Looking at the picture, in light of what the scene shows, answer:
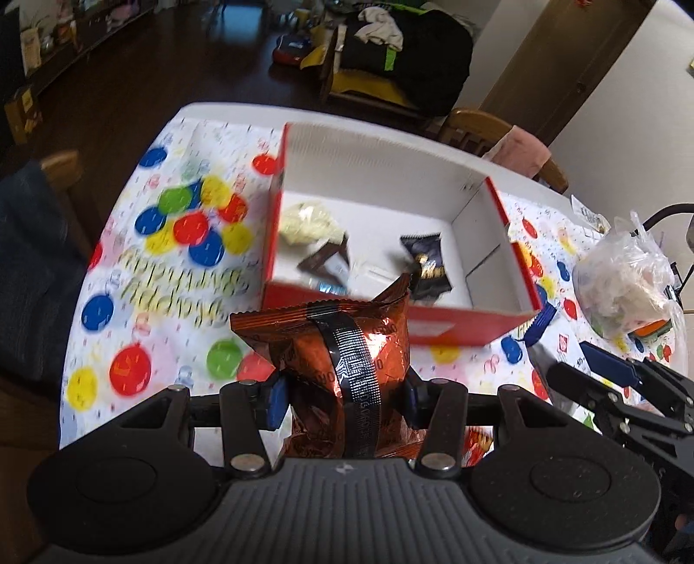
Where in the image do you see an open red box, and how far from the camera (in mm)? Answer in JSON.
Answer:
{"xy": [434, 321], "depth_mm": 286}

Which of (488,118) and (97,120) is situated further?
(97,120)

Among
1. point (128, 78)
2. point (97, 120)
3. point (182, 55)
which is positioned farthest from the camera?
point (182, 55)

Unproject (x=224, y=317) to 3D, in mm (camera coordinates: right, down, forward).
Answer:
(-117, 28, 306)

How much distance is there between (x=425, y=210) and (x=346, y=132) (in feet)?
0.571

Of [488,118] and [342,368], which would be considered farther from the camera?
[488,118]

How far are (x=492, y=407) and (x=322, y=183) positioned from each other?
36.7cm

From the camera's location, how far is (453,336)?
33.0 cm

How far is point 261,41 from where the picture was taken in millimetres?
2252

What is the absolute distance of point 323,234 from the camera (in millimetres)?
329

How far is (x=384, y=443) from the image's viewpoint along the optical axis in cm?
11.9

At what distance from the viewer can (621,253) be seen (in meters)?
0.422

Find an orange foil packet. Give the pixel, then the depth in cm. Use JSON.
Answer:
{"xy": [347, 343], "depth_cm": 12.0}

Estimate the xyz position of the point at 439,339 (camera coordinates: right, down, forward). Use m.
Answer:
(0.105, 0.055, 0.341)

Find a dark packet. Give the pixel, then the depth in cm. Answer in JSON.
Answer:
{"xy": [427, 260], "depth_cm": 37.0}

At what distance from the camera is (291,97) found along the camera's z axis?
180.5cm

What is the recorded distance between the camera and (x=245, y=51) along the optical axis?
206.2 cm

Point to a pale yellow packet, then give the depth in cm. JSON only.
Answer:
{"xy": [308, 224], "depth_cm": 32.5}

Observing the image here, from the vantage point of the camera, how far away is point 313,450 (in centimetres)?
12.0

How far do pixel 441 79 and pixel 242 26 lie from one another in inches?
90.18

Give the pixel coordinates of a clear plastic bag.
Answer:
(620, 278)

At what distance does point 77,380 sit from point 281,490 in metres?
0.302

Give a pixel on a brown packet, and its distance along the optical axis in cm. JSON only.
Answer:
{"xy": [325, 260], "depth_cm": 34.0}
